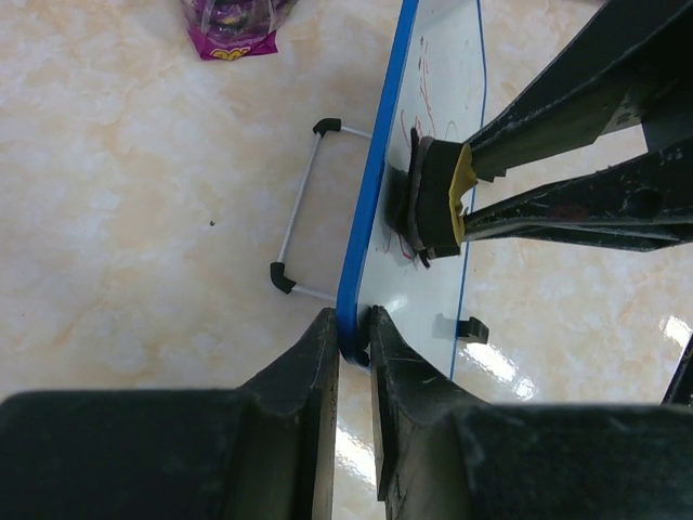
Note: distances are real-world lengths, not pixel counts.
Based on this photo, what's the distance between the point at 308,50 and the point at 499,254?
256 mm
please estimate depth for the point at 499,254
370 mm
Along the viewing direction, how far away is the point at 643,230?
124 mm
distance from camera to the point at 133,343?
291 mm
